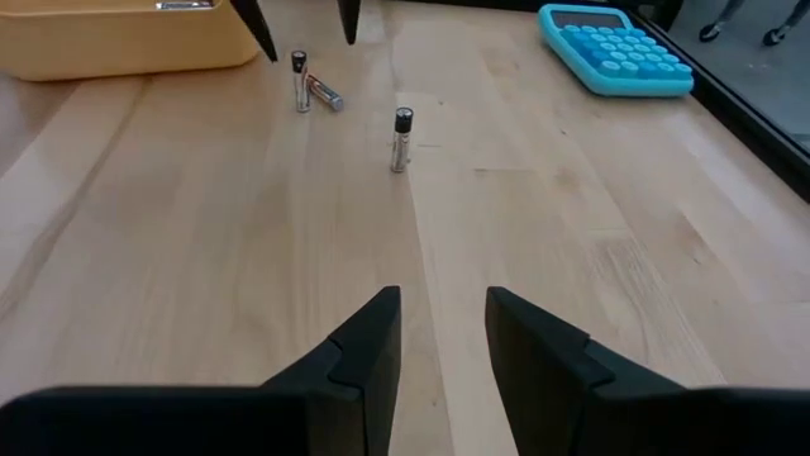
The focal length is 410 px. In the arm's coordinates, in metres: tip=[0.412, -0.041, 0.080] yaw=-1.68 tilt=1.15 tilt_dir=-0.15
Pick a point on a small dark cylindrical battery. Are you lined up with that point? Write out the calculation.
Small dark cylindrical battery: pixel (403, 122)
Where the gripper would land if lowered vertically: (413, 419)
Offset right in the picture ≈ -0.010 m
Offset up in the picture ≈ 0.156 m
Picture right, in the arm's axes = (cos(yaw), sin(yaw)) = (cos(-1.68), sin(-1.68)) = (-0.109, -0.994)
Picture up, in the arm's axes = (-sin(yaw), cos(yaw)) = (0.994, -0.109)
Move = offset right × picture right + offset up × picture up = -0.010 × (-0.109, -0.994) + 0.156 × (0.994, -0.109) = (0.156, -0.007) m
Goal = tip + move = (0.412, -0.041) + (0.156, -0.007) = (0.568, -0.048) m
Length of the move = √(0.156² + (-0.007)²) = 0.156 m
Lined up (within 0.02 m)? 0.156 ≥ 0.02, so no
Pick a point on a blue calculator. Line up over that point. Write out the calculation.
Blue calculator: pixel (623, 65)
Where the gripper would land if lowered vertically: (413, 419)
Offset right in the picture ≈ 0.187 m
Offset up in the picture ≈ 0.299 m
Picture right, in the arm's axes = (cos(yaw), sin(yaw)) = (cos(-1.68), sin(-1.68)) = (-0.109, -0.994)
Picture up, in the arm's axes = (-sin(yaw), cos(yaw)) = (0.994, -0.109)
Move = offset right × picture right + offset up × picture up = 0.187 × (-0.109, -0.994) + 0.299 × (0.994, -0.109) = (0.277, -0.218) m
Goal = tip + move = (0.412, -0.041) + (0.277, -0.218) = (0.689, -0.259) m
Length of the move = √(0.277² + (-0.218)²) = 0.352 m
Lined up before moving (within 0.02 m)? 0.352 ≥ 0.02, so no
